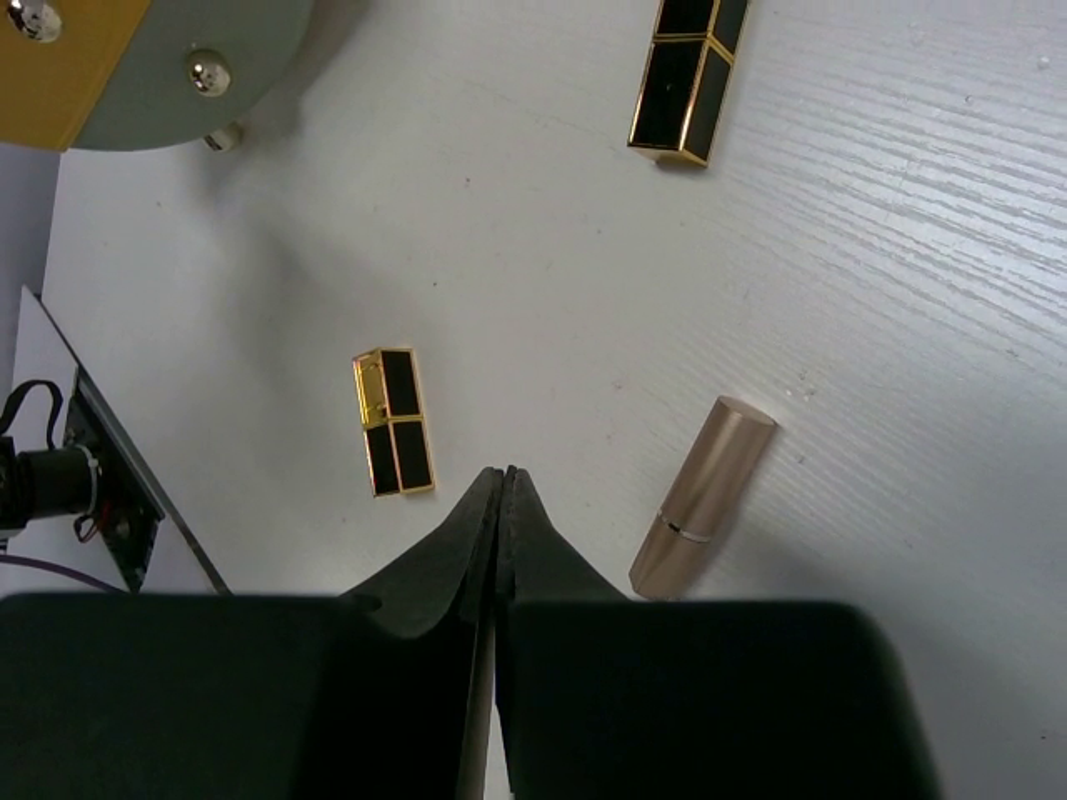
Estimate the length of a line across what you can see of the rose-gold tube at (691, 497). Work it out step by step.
True span: about 2.2 cm
Edge pixels: (672, 487), (727, 517)
Apparent span = sqrt((727 - 672)^2 + (517 - 487)^2) = 63 px
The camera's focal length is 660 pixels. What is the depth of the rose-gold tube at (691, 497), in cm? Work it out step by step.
Depth = focal length * true span / apparent span = 660 * 2.2 / 63 = 23.0 cm
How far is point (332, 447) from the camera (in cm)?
39.1
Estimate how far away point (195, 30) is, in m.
0.320
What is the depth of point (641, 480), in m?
0.261
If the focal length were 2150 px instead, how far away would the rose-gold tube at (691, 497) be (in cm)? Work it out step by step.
Depth = focal length * true span / apparent span = 2150 * 2.2 / 63 = 75.1 cm
